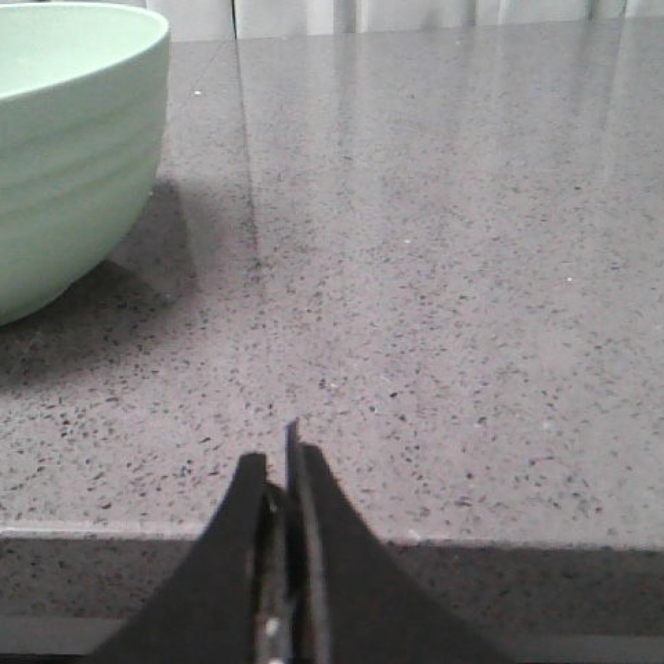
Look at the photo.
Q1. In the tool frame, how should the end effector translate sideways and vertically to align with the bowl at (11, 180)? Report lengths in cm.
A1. It's 7.9 centimetres to the left and 3.8 centimetres up in the gripper's frame.

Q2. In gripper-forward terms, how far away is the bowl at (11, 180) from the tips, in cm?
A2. 10.3 centimetres in the pointing direction.

